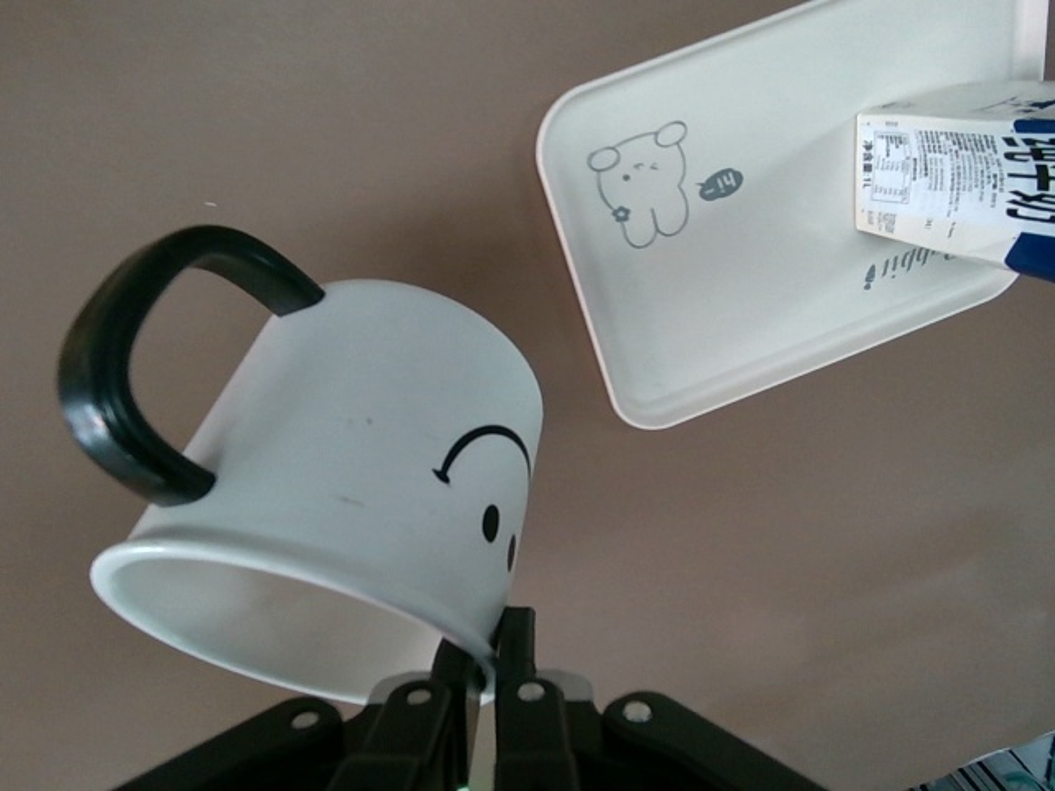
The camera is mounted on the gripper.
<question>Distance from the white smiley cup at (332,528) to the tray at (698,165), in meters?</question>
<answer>About 0.331 m.</answer>
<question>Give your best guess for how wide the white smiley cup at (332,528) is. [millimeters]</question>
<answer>About 94 mm.</answer>
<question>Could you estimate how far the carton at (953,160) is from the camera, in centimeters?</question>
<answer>About 32.7 cm.</answer>
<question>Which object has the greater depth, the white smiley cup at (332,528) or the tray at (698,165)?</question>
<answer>The tray.</answer>
